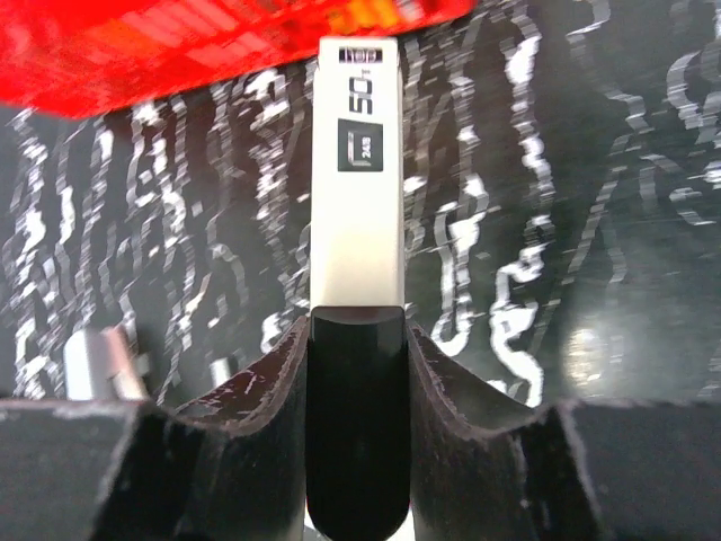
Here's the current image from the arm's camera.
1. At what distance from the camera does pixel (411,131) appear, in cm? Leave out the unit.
29.5
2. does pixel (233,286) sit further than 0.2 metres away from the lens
yes
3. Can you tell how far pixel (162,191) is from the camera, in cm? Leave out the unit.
38.3
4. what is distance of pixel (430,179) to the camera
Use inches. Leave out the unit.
11.4
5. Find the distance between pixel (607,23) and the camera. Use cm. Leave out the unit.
25.1
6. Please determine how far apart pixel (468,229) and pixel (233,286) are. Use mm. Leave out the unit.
187
